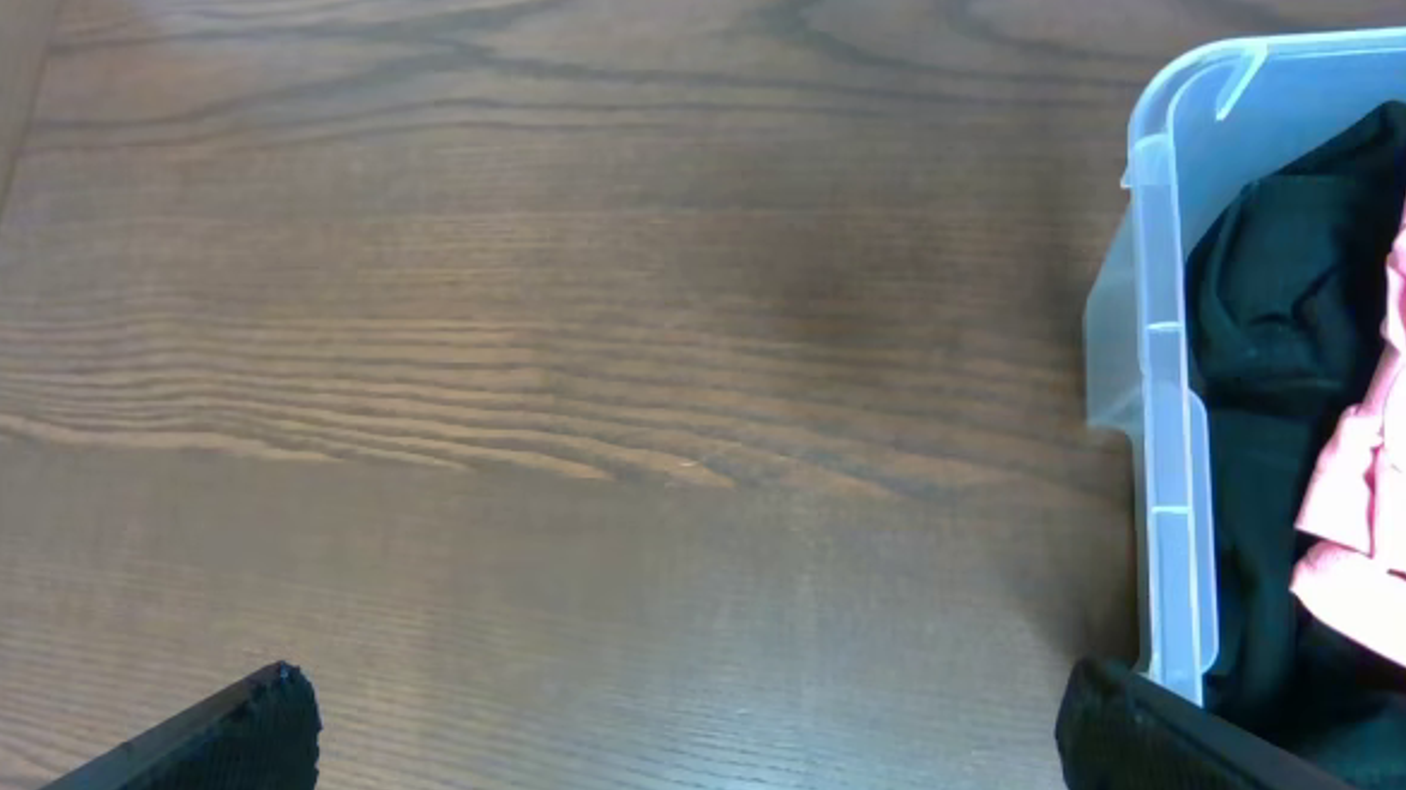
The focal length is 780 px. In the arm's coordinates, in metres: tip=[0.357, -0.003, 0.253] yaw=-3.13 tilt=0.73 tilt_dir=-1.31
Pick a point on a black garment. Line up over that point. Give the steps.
Black garment: at (1284, 265)
Where the gripper would land: (792, 646)
Error right in the picture: about 0.167 m
Error up in the picture: about 0.124 m
Picture right, in the arm's axes = (cos(yaw), sin(yaw)) = (cos(-3.13), sin(-3.13)) = (-1.000, -0.012)
Picture up, in the arm's axes = (-sin(yaw), cos(yaw)) = (0.012, -1.000)
Move = error right * picture right + error up * picture up = 0.167 * (-1.000, -0.012) + 0.124 * (0.012, -1.000) = (-0.166, -0.126) m
Goal = tip + move = (0.357, -0.003) + (-0.166, -0.126) = (0.191, -0.129) m
Length of the move = sqrt((-0.166)^2 + (-0.126)^2) = 0.208 m
Lined up to begin with (within 0.02 m)? 0.208 >= 0.02, so no
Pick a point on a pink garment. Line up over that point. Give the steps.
Pink garment: at (1366, 570)
Where the gripper would land: (792, 646)
Error right in the picture: about 0.173 m
Error up in the picture: about 0.027 m
Picture right, in the arm's axes = (cos(yaw), sin(yaw)) = (cos(-3.13), sin(-3.13)) = (-1.000, -0.012)
Picture up, in the arm's axes = (-sin(yaw), cos(yaw)) = (0.012, -1.000)
Move = error right * picture right + error up * picture up = 0.173 * (-1.000, -0.012) + 0.027 * (0.012, -1.000) = (-0.173, -0.029) m
Goal = tip + move = (0.357, -0.003) + (-0.173, -0.029) = (0.184, -0.032) m
Length of the move = sqrt((-0.173)^2 + (-0.029)^2) = 0.175 m
Lined up to begin with (within 0.02 m)? 0.175 >= 0.02, so no
